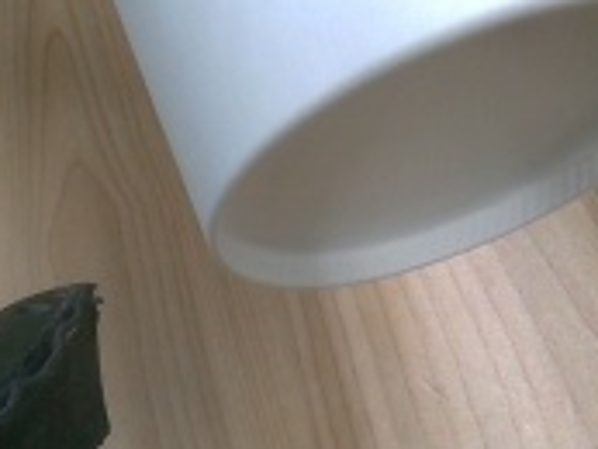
the depth at the spot at pixel (561, 381) in meters?
Answer: about 0.183 m
Please tell me the depth of the spot at pixel (233, 409) as seen from the camera. [meters]
Answer: about 0.189 m
Guess how far the spot at pixel (267, 333) is from the lens. [meters]
Answer: about 0.199 m
